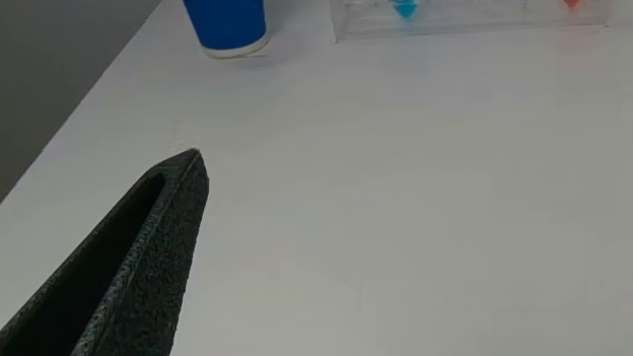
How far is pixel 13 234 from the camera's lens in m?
0.419

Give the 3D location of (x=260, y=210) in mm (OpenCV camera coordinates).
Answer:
(-32, 19, 400)

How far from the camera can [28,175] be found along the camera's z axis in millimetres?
470

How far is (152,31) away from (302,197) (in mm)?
322

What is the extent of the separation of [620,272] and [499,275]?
6.0 centimetres

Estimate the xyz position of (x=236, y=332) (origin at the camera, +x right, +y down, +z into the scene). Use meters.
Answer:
(-0.037, 0.074, 0.325)

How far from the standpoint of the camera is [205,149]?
463 mm

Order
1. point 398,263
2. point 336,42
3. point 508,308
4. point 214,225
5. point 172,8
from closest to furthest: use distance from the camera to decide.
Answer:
point 508,308 < point 398,263 < point 214,225 < point 336,42 < point 172,8

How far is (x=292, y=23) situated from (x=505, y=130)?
10.70 inches

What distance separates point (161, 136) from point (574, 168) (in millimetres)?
287

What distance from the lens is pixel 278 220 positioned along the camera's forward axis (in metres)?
0.387

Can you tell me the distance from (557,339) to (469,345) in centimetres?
4.0

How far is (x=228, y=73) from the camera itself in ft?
1.827

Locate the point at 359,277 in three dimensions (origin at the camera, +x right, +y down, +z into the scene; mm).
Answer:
(23, 51, 338)

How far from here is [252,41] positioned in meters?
0.579

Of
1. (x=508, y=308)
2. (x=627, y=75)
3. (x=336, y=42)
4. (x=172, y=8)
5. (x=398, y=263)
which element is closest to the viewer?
(x=508, y=308)

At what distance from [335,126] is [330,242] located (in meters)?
0.122

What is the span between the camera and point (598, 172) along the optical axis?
370mm

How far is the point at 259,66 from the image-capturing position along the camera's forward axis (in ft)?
1.837

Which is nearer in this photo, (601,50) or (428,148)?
(428,148)

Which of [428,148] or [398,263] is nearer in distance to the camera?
[398,263]

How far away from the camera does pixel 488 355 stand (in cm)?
28.4

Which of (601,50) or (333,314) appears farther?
(601,50)
